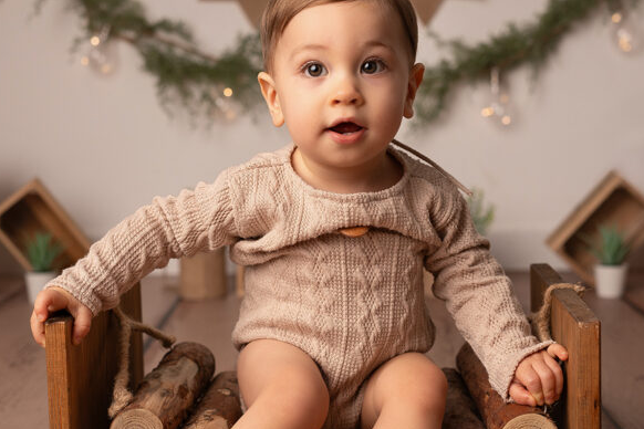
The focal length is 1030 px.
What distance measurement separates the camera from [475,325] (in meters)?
1.30

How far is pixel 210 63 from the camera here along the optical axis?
283 centimetres

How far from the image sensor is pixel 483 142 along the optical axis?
288 cm

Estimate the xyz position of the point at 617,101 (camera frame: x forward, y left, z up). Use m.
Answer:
(2.87, -0.82, 0.31)

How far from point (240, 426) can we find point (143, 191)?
72.5 inches

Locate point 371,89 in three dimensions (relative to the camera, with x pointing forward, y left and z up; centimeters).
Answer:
(118, -6, 14)

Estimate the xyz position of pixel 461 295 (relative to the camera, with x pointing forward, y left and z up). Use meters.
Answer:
(1.34, -0.18, -0.11)

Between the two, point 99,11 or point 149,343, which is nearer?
point 149,343

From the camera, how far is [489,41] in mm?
2816

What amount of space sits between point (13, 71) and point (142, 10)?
1.28 ft

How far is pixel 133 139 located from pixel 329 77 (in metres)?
1.78

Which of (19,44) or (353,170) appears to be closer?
(353,170)

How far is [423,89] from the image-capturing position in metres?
2.83

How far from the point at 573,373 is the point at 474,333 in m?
0.19

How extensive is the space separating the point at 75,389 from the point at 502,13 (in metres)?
1.99

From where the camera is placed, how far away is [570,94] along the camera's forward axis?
113 inches

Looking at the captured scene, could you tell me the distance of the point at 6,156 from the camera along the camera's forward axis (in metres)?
2.87

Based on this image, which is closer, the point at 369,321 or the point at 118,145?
the point at 369,321

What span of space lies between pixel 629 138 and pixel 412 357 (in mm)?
1790

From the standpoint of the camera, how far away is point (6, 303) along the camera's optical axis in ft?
8.43

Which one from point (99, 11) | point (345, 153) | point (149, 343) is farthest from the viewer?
point (99, 11)

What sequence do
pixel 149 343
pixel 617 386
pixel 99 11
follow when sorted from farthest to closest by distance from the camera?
pixel 99 11, pixel 149 343, pixel 617 386

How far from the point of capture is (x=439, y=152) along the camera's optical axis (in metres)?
2.88
